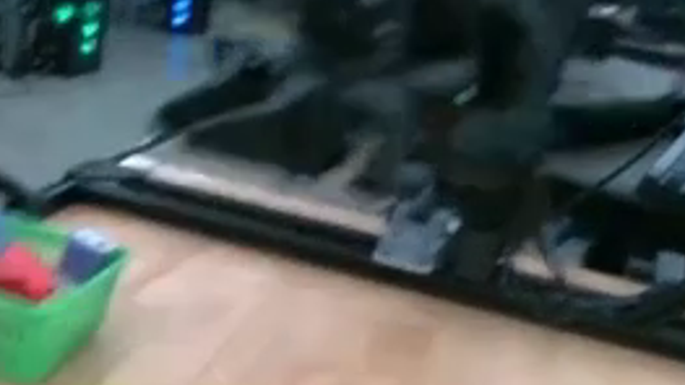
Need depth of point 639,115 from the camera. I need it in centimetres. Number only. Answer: 115.6
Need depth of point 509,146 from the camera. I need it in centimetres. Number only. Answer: 66.1
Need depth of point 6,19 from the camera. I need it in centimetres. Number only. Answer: 463.8
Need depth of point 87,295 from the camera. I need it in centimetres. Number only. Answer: 49.0
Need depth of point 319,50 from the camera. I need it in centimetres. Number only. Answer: 49.7
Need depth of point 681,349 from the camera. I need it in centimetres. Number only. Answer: 68.9
